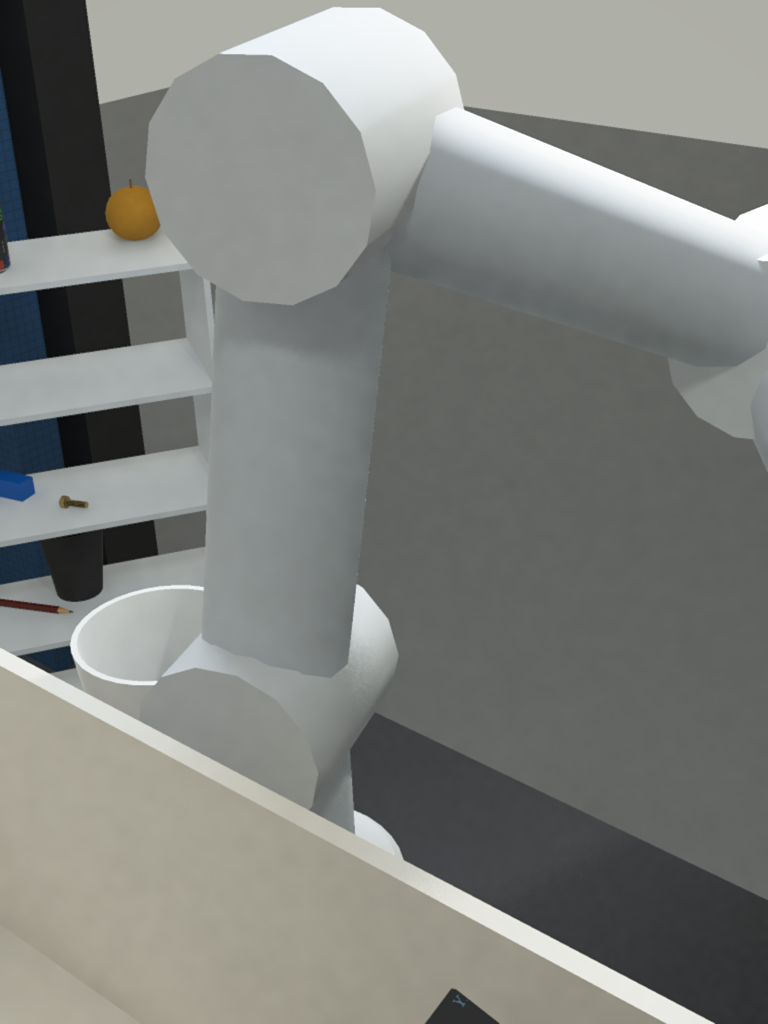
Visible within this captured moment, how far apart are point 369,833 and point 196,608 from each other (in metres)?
0.150

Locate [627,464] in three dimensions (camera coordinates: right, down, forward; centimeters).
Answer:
(47.2, -9.2, 275.5)

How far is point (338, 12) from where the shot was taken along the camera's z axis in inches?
19.75

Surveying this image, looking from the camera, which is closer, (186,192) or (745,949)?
(186,192)

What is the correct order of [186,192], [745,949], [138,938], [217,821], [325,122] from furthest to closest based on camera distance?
[745,949], [138,938], [217,821], [186,192], [325,122]

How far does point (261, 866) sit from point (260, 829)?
0.018 meters

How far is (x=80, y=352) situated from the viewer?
2075 mm

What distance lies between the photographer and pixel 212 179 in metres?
0.461

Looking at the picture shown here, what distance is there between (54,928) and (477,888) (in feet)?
0.661

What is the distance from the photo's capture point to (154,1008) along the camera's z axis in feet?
2.001

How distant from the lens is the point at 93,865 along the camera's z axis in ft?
1.949

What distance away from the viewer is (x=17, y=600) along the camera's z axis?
1.802 meters

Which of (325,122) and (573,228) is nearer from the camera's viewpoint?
(325,122)

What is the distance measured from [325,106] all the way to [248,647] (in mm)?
224

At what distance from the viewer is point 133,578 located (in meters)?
1.839

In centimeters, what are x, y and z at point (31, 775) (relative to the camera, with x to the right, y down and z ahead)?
(-14.8, 11.1, 59.8)

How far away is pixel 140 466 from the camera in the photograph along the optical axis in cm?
179.1

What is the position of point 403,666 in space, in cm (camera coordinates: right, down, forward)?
(3.0, 23.6, 217.5)

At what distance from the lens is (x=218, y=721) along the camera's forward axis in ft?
1.876

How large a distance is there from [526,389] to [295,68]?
2690mm

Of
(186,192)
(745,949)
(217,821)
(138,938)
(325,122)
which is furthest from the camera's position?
(745,949)

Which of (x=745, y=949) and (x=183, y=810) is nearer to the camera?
(x=183, y=810)

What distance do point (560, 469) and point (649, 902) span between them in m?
2.095
